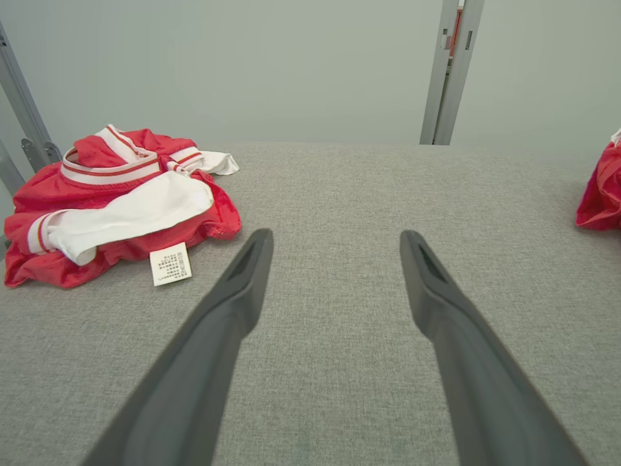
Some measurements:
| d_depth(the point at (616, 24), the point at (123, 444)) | 51.5cm |
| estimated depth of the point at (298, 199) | 32.5cm |
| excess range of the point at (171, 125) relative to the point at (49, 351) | 58.6cm |
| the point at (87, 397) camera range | 18.7cm |
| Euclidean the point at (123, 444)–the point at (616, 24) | 95.4cm |
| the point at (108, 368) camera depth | 19.9cm |
